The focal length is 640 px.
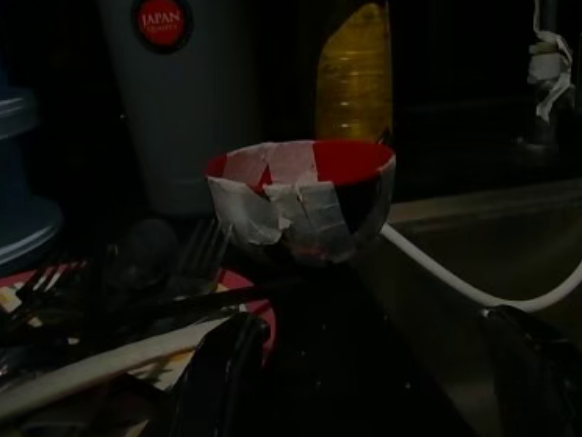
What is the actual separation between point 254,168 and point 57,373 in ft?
0.866

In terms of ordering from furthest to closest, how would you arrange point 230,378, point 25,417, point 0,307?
point 0,307
point 25,417
point 230,378

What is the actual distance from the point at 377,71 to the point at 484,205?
0.163 metres

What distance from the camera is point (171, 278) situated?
0.362 metres

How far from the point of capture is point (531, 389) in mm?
86

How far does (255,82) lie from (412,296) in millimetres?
239

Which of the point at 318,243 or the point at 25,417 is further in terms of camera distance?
the point at 318,243

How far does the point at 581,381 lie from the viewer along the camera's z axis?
0.079 metres

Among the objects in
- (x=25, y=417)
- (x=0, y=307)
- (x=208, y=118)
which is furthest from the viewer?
(x=208, y=118)

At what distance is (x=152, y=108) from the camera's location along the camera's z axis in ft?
1.722

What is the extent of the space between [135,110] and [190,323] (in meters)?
0.271

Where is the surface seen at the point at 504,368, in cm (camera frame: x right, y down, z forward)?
(3.4, 2.4, 9.8)

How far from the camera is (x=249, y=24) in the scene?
0.536 metres

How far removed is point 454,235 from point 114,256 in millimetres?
335

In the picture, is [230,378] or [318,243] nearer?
[230,378]

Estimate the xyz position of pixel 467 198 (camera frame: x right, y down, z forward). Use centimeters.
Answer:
(16.9, -1.9, 60.8)

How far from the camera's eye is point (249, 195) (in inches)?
14.85

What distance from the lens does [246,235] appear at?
0.394m

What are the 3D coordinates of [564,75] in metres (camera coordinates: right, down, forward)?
(0.258, -0.135, 0.597)

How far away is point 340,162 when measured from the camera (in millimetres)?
478

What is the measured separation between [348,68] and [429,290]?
22.1 centimetres

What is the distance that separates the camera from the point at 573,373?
80 mm

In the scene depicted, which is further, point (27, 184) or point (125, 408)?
point (27, 184)
